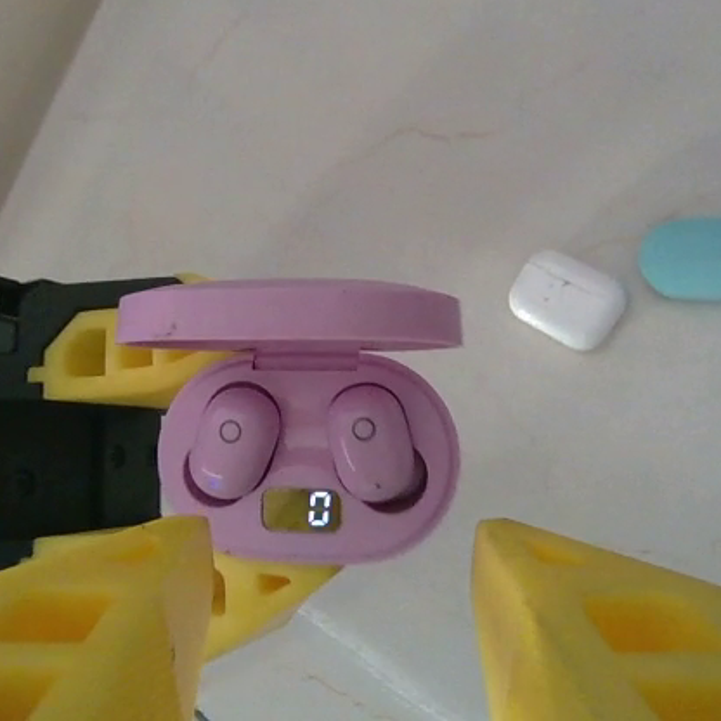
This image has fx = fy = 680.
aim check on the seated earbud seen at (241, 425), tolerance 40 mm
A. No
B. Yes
B. Yes

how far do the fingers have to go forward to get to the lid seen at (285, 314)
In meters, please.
0.020 m

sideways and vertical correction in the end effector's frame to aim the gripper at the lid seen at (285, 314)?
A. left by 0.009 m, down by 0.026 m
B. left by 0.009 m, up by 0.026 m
B. left by 0.009 m, up by 0.026 m

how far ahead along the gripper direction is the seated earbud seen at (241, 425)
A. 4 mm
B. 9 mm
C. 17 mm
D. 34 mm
D. 34 mm

